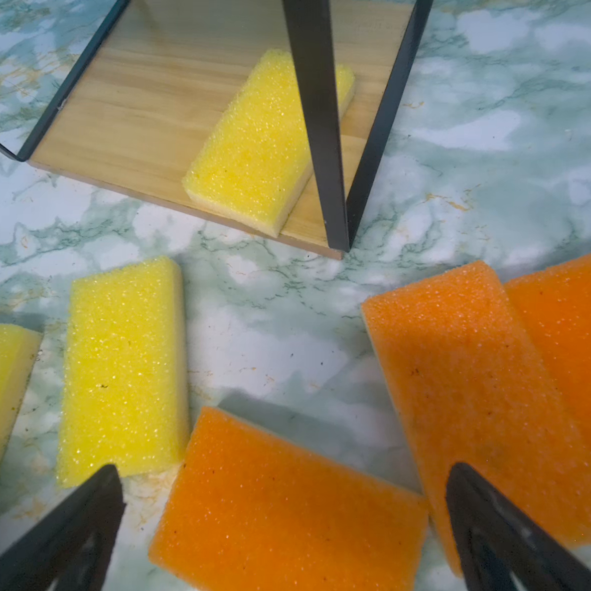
**Question:** Reading the image line by line, starting at the top like a page of text, which of the orange rectangular foam sponge at (278,524) or the bright yellow rectangular sponge at (125,422) comes earlier?
**Answer:** the bright yellow rectangular sponge

**Question:** Which word wrongly describes where the orange rectangular foam sponge at (278,524) is relative to the bright yellow rectangular sponge at (125,422), left or right?
**Answer:** left

**Question:** If the image were rotated 180 degrees, which side of the bright yellow rectangular sponge at (125,422) would the orange rectangular foam sponge at (278,524) be on, right or left?
**Answer:** left

